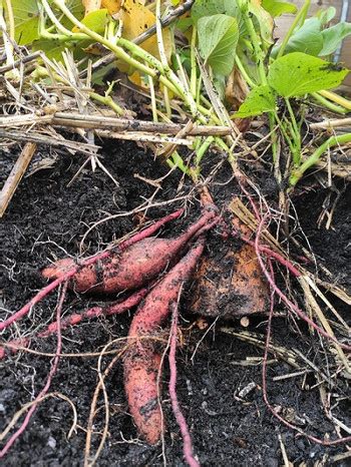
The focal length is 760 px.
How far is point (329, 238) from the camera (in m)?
0.860
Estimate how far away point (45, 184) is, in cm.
83.8
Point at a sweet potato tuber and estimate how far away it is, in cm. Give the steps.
Pixel: (144, 347)
Opposite edges: (140, 433), (201, 239)
Apparent size = √((201 - 140)² + (433 - 239)²) = 203 px
True size ≈ 19.9 cm
Depth = focal length · true size / apparent size = 760 · 19.9 / 203 = 74.5 cm
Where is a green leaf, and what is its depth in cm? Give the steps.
Pixel: (218, 42)
Opposite edges: (215, 15), (222, 74)
Apparent size = √((222 - 215)² + (74 - 15)²) = 59 px
True size ≈ 6.8 cm
Depth = focal length · true size / apparent size = 760 · 6.8 / 59 = 87.6 cm
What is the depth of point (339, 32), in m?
0.908
